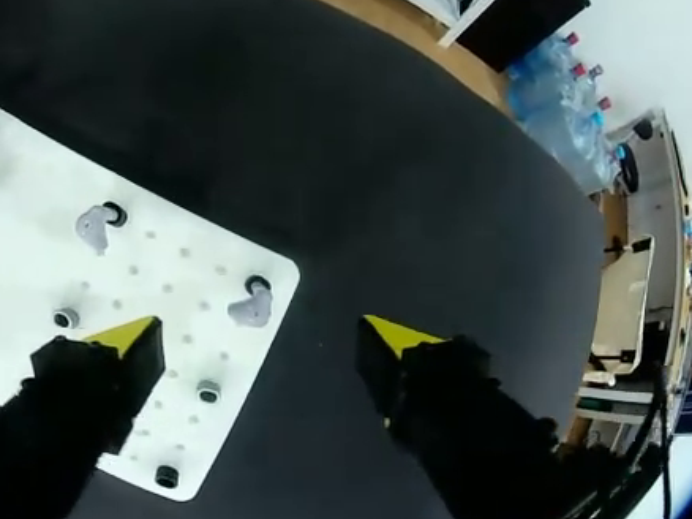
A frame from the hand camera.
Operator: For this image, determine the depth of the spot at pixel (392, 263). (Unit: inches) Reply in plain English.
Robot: Close to 8.0 inches.
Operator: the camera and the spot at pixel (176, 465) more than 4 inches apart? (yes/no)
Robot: Yes.
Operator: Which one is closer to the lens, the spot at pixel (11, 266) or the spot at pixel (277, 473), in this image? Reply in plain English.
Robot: The spot at pixel (11, 266) is in front.
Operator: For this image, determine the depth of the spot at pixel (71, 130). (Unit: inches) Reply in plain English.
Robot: Somewhere near 5.1 inches.
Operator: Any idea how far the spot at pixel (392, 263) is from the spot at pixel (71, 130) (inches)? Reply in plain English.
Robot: Around 8.2 inches, point to point.
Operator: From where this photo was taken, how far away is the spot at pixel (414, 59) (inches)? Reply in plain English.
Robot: Its depth is about 9.0 inches.
